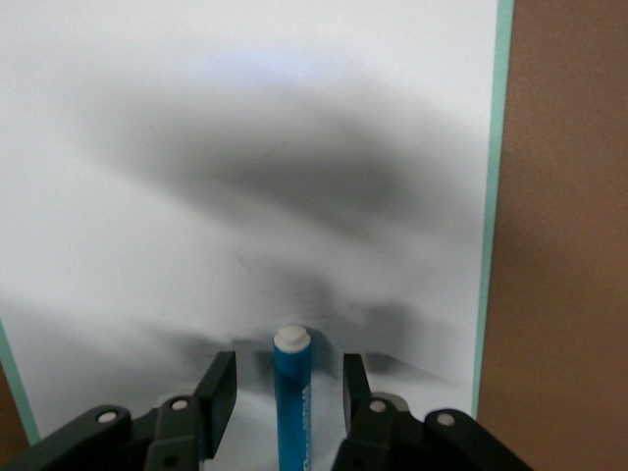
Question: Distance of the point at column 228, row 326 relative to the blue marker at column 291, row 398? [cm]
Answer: 4.1 cm

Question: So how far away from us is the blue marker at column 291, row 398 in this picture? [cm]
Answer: 16.0 cm

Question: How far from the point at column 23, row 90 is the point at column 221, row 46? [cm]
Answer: 7.8 cm

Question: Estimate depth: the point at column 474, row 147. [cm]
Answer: 14.1 cm

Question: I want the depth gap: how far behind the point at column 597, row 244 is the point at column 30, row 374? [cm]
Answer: 2.8 cm

